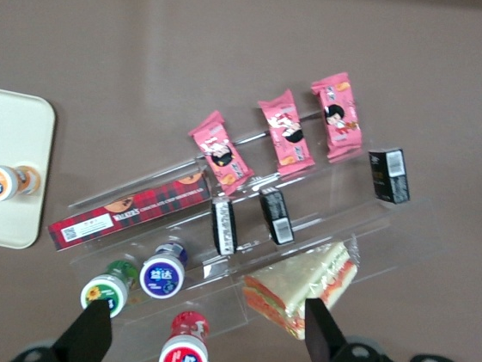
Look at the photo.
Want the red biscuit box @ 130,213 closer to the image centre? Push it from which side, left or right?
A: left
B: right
A
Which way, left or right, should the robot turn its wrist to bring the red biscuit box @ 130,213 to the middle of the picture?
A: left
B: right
A
